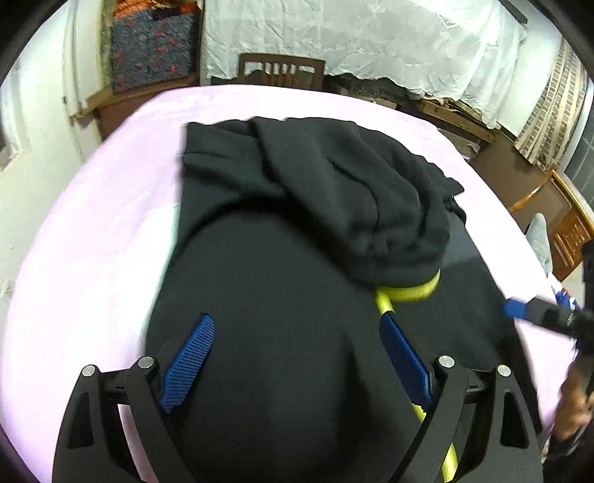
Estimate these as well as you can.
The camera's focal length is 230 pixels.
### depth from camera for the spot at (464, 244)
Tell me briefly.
Approximately 23.1 centimetres.

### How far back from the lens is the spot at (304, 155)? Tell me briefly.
Looks like 21.2 centimetres.

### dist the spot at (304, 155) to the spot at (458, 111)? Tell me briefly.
It's about 147.0 centimetres.

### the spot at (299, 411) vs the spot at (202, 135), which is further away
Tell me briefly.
My answer is the spot at (202, 135).

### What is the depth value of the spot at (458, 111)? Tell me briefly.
96.2 centimetres.

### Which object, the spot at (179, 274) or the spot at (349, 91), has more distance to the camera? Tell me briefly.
The spot at (349, 91) sits farther back.

